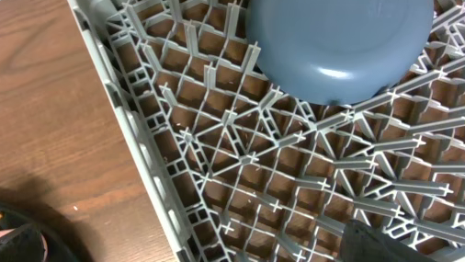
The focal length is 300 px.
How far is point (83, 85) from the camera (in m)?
0.43
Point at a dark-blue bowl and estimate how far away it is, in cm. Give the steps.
Location: (339, 28)
Endpoints: (249, 39), (426, 39)
Size in the image = 426 - 249 = 177 px
Physical size ≈ 18.4 cm
Distance from the camera = focal length × physical size / size in the image = 300 × 18.4 / 177 = 31.2 cm
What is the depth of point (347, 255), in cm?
9.0
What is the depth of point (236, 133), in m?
0.39
